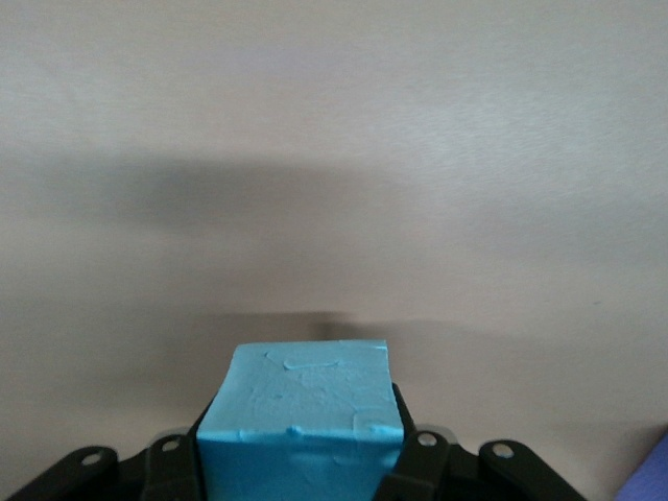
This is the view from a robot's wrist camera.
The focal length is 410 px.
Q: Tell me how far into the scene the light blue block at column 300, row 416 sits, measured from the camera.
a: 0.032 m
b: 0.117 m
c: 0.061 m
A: b
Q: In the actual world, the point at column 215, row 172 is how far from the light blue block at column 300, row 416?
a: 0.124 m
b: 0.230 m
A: a
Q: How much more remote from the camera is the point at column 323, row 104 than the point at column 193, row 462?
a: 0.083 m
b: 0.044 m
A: a
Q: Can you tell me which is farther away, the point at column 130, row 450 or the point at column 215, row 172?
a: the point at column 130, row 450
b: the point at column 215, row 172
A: a
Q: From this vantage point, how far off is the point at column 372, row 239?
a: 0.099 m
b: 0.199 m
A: b
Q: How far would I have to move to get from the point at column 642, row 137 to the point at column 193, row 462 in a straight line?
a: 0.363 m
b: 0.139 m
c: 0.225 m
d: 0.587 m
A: c
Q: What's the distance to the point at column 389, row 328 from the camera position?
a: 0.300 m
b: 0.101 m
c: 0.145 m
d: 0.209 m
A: d
